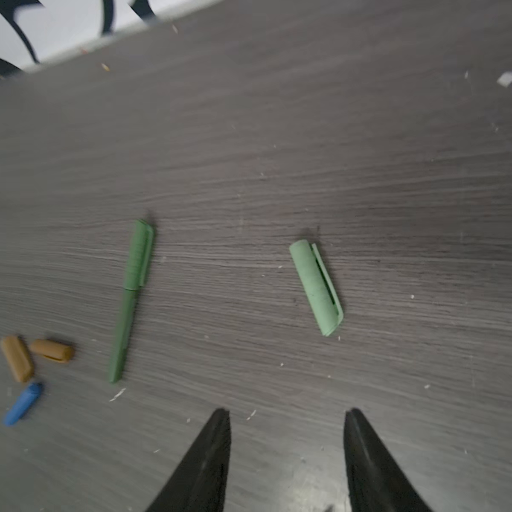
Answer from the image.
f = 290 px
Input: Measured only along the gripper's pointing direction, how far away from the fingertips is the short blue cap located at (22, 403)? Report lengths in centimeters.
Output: roughly 14.9 cm
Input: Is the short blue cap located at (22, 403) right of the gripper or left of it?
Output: left
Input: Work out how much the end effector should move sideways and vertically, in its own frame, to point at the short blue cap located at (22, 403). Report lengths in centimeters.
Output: left: 28.0 cm; down: 17.8 cm
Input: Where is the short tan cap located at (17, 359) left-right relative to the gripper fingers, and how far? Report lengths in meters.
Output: left: 0.297 m
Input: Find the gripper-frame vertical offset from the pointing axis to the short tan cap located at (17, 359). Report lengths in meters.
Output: down: 0.148 m
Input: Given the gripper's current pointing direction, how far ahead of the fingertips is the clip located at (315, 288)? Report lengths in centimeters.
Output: roughly 9.2 cm
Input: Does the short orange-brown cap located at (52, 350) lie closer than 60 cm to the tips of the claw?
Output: yes
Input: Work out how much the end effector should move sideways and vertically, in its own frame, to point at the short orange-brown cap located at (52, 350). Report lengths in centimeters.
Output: left: 23.5 cm; down: 12.0 cm
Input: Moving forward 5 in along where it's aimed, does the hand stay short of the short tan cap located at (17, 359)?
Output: yes
